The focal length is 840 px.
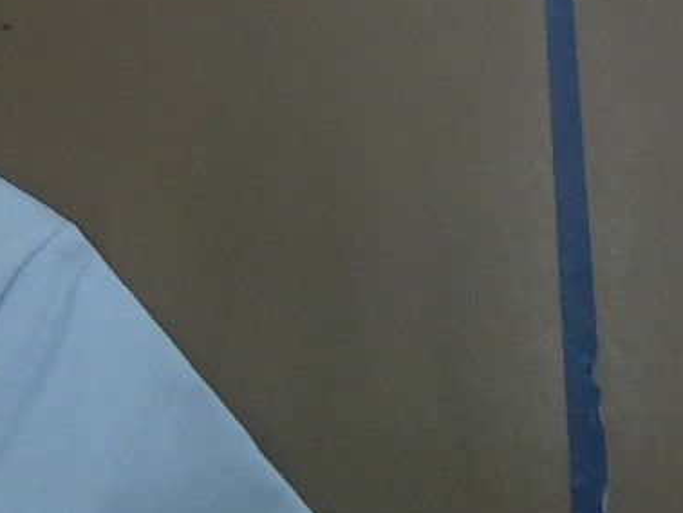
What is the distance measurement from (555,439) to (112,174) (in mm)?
175

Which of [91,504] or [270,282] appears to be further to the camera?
[270,282]

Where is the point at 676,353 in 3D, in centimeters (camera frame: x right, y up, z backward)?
(9.6, -2.8, -23.4)

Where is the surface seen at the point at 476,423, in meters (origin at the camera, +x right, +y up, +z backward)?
(0.038, -0.047, -0.232)

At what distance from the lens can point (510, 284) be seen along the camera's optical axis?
0.253 meters

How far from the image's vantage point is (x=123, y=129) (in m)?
0.308

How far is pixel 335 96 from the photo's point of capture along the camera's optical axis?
11.88 inches

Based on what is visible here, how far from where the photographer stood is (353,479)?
0.754ft

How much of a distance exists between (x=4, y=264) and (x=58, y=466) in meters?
0.076

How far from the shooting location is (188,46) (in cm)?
32.5

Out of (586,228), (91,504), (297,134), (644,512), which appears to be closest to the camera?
(644,512)

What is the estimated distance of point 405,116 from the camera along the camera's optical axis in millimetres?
292

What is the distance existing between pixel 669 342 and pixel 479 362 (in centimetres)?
5.5

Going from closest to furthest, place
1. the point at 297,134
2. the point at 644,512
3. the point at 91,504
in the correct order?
1. the point at 644,512
2. the point at 91,504
3. the point at 297,134

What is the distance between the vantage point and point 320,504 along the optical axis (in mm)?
228

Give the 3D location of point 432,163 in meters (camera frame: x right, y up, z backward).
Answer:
(0.031, 0.031, -0.281)

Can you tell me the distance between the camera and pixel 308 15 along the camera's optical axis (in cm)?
32.4

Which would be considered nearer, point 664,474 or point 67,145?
point 664,474

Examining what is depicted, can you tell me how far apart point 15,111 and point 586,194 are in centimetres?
20.9

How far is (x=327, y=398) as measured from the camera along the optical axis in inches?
9.57

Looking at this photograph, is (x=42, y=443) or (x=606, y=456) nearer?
(x=606, y=456)

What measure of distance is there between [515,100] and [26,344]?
18.0 centimetres

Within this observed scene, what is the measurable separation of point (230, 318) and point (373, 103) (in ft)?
0.306
